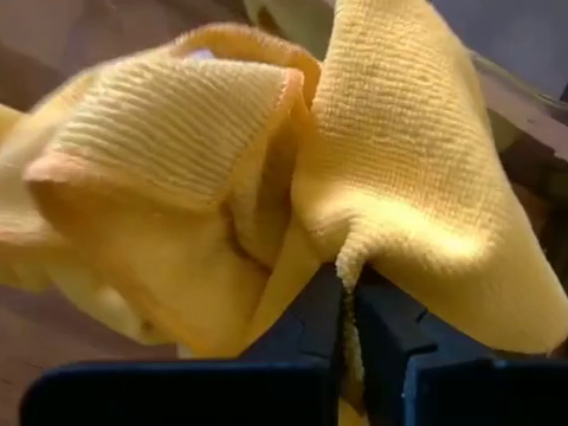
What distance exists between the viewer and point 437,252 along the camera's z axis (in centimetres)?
8.7

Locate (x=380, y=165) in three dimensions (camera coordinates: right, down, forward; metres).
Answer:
(0.027, -0.013, 0.104)

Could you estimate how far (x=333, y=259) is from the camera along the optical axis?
0.336ft

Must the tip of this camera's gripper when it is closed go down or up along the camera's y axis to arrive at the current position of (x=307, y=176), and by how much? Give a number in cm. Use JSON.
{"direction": "up", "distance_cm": 2.9}

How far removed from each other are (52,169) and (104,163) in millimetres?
12

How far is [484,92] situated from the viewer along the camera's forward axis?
7.66 inches

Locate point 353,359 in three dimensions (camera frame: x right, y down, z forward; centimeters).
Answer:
(1.6, 3.4, 8.8)

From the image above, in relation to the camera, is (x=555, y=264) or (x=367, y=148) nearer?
(x=367, y=148)

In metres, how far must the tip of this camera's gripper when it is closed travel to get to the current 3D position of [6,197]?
0.108

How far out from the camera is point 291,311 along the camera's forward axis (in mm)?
74

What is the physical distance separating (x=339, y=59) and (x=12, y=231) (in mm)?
110

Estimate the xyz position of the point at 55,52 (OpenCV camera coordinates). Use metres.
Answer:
(-0.108, -0.076, 0.188)

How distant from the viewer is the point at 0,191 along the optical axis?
12.4 cm

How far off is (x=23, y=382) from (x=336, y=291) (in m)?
0.198

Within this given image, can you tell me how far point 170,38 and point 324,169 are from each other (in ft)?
0.414

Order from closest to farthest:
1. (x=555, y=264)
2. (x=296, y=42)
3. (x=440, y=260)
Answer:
1. (x=440, y=260)
2. (x=296, y=42)
3. (x=555, y=264)

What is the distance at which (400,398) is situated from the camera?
61 mm

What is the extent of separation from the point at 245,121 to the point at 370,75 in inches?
1.45

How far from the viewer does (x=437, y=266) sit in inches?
3.43

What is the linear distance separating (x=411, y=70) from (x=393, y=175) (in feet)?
0.096

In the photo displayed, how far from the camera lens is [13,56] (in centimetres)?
18.7

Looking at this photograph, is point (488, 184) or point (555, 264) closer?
point (488, 184)

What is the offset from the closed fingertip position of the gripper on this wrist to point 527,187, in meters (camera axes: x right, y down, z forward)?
(0.120, -0.033, 0.100)

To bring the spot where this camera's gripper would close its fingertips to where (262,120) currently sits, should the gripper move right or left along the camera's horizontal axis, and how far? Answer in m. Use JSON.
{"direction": "left", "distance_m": 0.024}

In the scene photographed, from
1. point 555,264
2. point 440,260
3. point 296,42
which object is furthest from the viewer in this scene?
point 555,264

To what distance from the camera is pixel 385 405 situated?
0.232 ft
